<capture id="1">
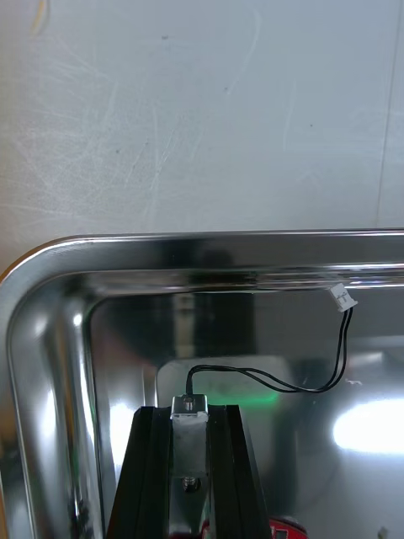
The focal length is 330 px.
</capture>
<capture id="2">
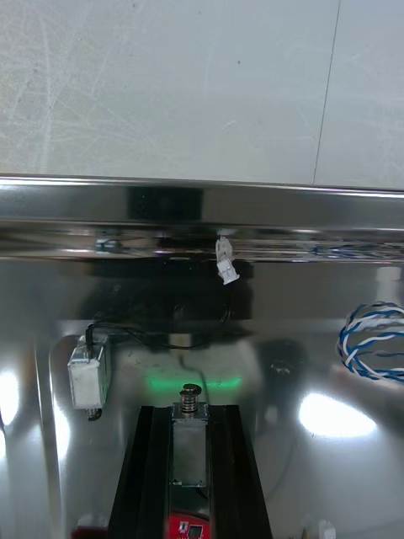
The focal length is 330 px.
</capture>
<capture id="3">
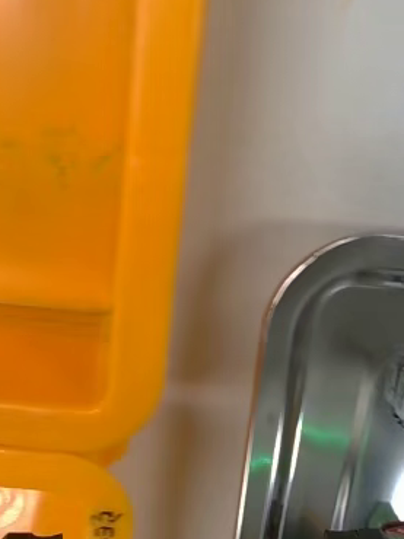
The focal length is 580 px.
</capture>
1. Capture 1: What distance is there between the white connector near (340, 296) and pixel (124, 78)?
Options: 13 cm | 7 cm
13 cm
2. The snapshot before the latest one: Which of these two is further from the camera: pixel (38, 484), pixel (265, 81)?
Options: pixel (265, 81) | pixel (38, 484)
pixel (38, 484)
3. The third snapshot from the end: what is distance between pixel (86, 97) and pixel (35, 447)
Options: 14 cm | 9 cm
14 cm
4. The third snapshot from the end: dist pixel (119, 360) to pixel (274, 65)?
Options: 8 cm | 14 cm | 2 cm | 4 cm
14 cm
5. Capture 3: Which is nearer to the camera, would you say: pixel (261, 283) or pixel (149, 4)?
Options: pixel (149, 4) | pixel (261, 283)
pixel (149, 4)
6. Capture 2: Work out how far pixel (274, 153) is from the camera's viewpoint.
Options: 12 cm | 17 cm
12 cm
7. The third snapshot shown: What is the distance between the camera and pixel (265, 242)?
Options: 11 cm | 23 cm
23 cm
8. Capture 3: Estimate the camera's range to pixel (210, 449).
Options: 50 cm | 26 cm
26 cm
